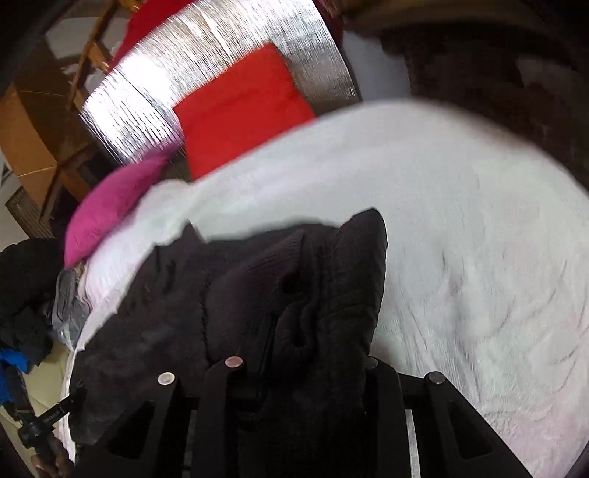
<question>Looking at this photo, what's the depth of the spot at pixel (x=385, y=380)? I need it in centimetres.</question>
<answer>7.2 centimetres</answer>
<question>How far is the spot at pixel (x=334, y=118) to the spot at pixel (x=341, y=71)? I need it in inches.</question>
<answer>14.2 inches</answer>
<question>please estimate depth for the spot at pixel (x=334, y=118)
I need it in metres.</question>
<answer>0.408 metres</answer>
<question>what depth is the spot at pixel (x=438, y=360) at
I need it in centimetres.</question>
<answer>10.1 centimetres</answer>
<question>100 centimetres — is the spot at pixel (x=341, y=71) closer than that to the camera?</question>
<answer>yes</answer>
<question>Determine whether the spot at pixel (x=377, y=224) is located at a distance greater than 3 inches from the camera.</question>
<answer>yes</answer>
